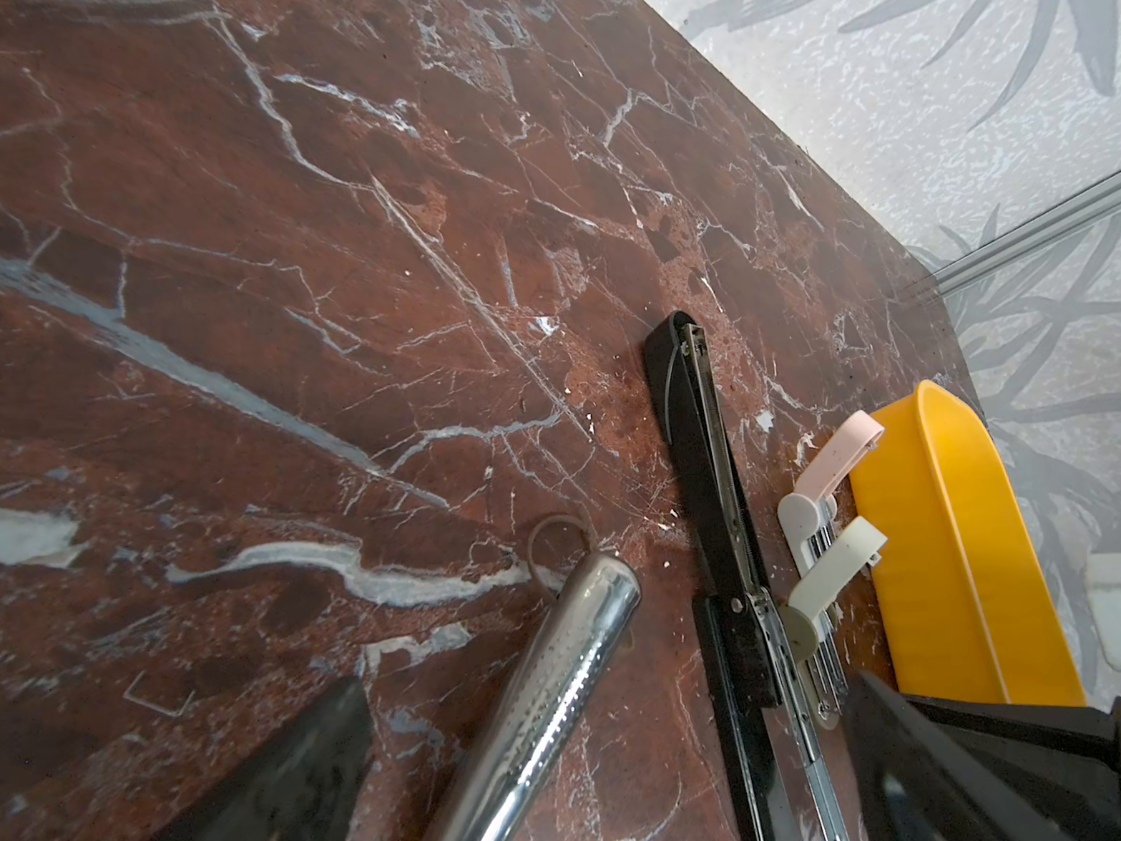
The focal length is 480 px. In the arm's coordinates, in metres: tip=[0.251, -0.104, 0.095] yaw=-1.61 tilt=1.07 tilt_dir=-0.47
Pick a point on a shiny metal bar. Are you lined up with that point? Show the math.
Shiny metal bar: pixel (561, 666)
Where the gripper would land if lowered vertically: (436, 699)
Offset right in the image: about 0.027 m
Offset up in the image: about 0.008 m
Image right, in the arm's axes = (cos(yaw), sin(yaw)) = (cos(-1.61), sin(-1.61)) = (-0.039, -0.999)
Image up, in the arm's axes = (-sin(yaw), cos(yaw)) = (0.999, -0.039)
Move = offset right * image right + offset up * image up = 0.027 * (-0.039, -0.999) + 0.008 * (0.999, -0.039) = (0.007, -0.027) m
New position = tip + move = (0.251, -0.104) + (0.007, -0.027) = (0.258, -0.131) m
Length of the move = sqrt(0.007^2 + (-0.027)^2) = 0.028 m
Lined up (within 0.02 m)? 0.028 >= 0.02, so no
